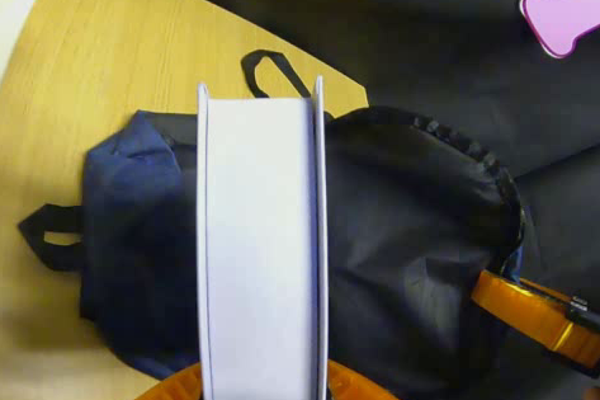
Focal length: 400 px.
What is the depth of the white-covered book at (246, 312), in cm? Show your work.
True size ≈ 3.8 cm
Endpoints: (198, 313), (325, 312)
Size in the image = √((325 - 198)² + (313 - 312)²) = 127 px
Depth = focal length · true size / size in the image = 400 · 3.8 / 127 = 12.0 cm
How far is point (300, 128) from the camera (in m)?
0.122
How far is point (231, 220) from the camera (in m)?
0.118
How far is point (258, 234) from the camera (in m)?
0.117
